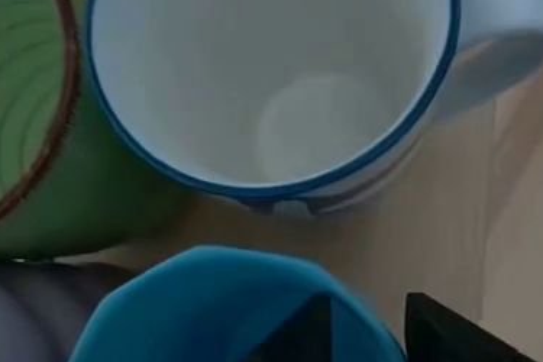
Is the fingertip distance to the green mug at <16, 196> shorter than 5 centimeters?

no

